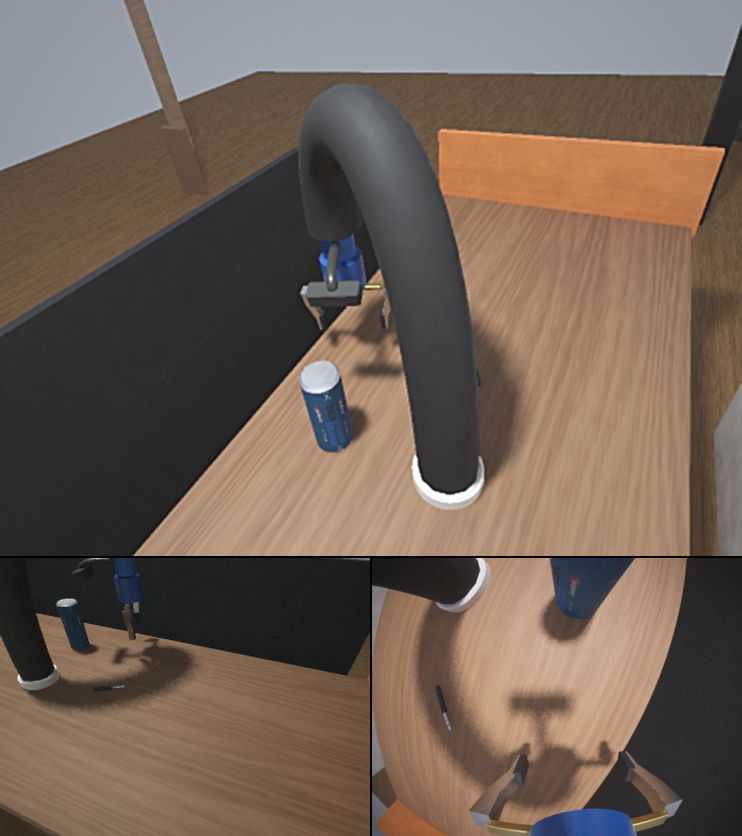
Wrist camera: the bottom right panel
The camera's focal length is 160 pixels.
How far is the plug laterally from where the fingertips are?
18.9 cm left

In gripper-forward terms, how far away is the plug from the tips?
5.1 cm

